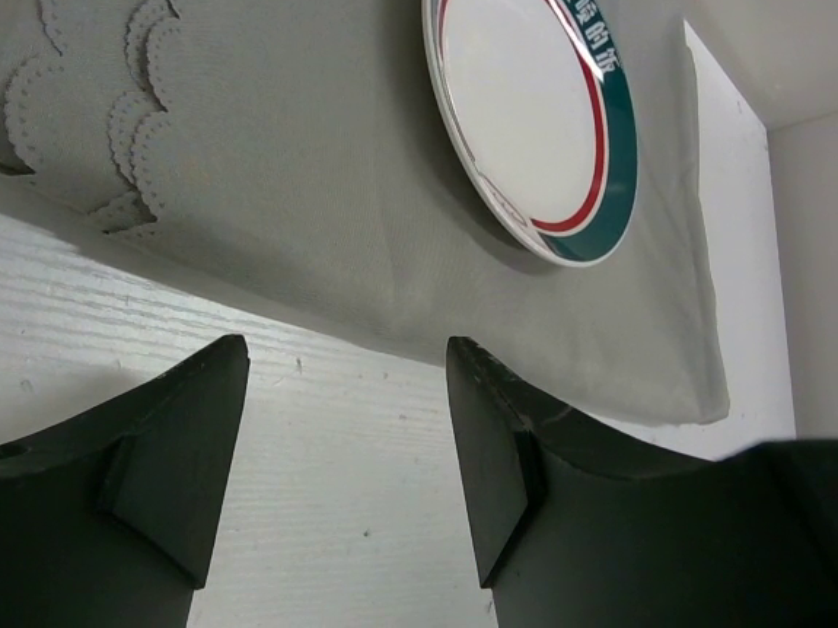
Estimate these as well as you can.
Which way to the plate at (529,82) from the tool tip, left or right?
That's right.
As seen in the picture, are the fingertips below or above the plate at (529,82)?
In the picture, the fingertips are below the plate at (529,82).
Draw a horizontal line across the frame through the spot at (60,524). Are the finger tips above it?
Yes.
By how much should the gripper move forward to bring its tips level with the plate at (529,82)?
Around 8.4in forward.
